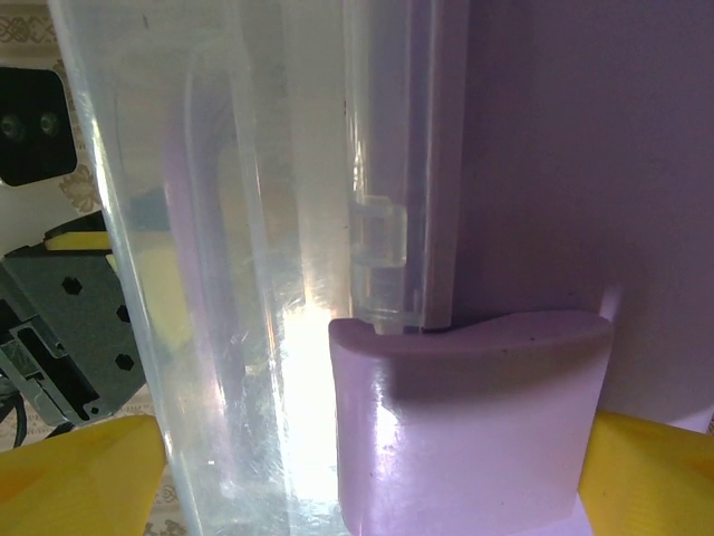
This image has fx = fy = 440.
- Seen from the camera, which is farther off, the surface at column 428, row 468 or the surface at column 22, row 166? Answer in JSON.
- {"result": "surface at column 22, row 166"}
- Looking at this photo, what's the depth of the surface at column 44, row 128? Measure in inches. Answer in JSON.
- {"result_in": 6.7}
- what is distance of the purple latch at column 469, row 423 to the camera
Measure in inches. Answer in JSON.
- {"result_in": 3.3}
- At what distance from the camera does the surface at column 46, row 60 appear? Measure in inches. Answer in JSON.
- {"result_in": 23.2}
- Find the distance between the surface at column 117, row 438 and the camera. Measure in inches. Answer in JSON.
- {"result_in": 3.1}
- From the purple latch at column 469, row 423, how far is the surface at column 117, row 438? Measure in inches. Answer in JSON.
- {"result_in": 2.6}
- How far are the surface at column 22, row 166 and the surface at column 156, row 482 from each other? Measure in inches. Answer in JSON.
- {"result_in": 5.4}
